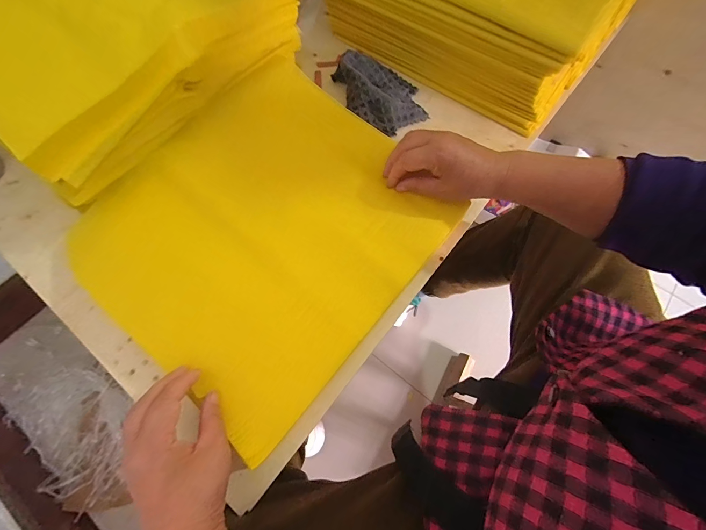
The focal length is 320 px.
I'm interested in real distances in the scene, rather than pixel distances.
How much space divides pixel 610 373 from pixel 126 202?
0.483 metres

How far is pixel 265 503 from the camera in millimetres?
321

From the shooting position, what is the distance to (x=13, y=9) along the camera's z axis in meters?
0.343

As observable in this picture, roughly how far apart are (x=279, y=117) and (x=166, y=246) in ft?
0.676

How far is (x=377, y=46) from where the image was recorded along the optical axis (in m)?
0.521

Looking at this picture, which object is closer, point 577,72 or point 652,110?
point 577,72

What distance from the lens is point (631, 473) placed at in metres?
0.152

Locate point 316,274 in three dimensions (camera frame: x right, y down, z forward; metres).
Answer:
(-0.038, 0.010, 0.339)

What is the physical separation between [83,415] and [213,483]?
689mm

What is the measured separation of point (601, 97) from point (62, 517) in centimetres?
138.8

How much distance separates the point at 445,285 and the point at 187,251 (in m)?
0.491

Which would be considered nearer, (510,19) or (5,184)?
(510,19)

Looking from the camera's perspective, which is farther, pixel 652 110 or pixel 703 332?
pixel 652 110

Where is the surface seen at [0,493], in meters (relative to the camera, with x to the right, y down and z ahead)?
(-0.608, 0.394, 0.560)

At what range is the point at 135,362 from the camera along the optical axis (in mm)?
358

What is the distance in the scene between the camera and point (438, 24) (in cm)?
42.2

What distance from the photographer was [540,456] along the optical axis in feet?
0.655

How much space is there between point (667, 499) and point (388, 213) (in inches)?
11.59

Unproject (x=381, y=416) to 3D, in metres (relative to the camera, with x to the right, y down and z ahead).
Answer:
(0.062, 0.336, 0.719)

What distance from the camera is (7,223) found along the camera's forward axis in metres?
0.422

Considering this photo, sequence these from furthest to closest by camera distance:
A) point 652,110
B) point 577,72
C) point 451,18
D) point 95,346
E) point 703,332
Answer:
point 652,110 → point 577,72 → point 451,18 → point 95,346 → point 703,332

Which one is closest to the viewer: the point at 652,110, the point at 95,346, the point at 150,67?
the point at 150,67

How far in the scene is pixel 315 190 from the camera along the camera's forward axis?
37.8 cm
